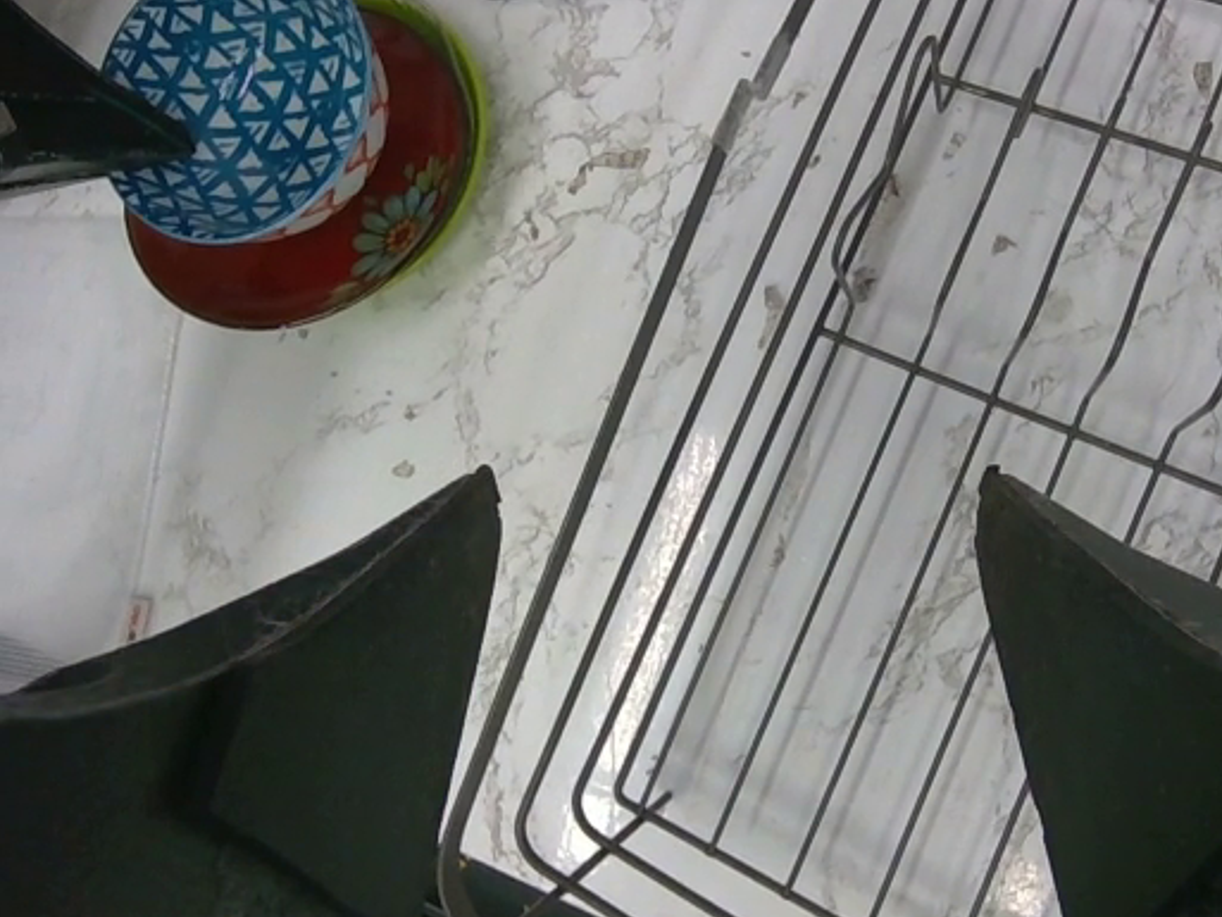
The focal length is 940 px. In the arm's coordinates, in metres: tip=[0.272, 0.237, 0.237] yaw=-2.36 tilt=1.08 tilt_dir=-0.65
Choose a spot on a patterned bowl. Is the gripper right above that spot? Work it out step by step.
Patterned bowl: at (246, 46)
Going straight down, the gripper lands at: (879, 532)
Offset right in the image ~ -0.228 m
Offset up in the image ~ 0.184 m
Image right, in the arm's axes = (cos(yaw), sin(yaw)) = (cos(-2.36), sin(-2.36)) = (-0.710, -0.704)
Image up, in the arm's axes = (-sin(yaw), cos(yaw)) = (0.704, -0.710)
Move = offset right * image right + offset up * image up = -0.228 * (-0.710, -0.704) + 0.184 * (0.704, -0.710) = (0.291, 0.030) m
Goal = tip + move = (0.272, 0.237) + (0.291, 0.030) = (0.563, 0.267) m
Length of the move = sqrt(0.291**2 + 0.030**2) = 0.293 m
Lined up (within 0.02 m)? 0.293 >= 0.02, so no
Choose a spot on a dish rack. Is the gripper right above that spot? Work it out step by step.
Dish rack: at (1137, 213)
Going straight down, the gripper lands at: (879, 532)
Offset right in the image ~ 0.103 m
Offset up in the image ~ 0.119 m
Image right, in the arm's axes = (cos(yaw), sin(yaw)) = (cos(-2.36), sin(-2.36)) = (-0.710, -0.704)
Image up, in the arm's axes = (-sin(yaw), cos(yaw)) = (0.704, -0.710)
Move = offset right * image right + offset up * image up = 0.103 * (-0.710, -0.704) + 0.119 * (0.704, -0.710) = (0.011, -0.157) m
Goal = tip + move = (0.272, 0.237) + (0.011, -0.157) = (0.283, 0.080) m
Length of the move = sqrt(0.011**2 + (-0.157)**2) = 0.157 m
Lined up (within 0.02 m)? 0.157 >= 0.02, so no
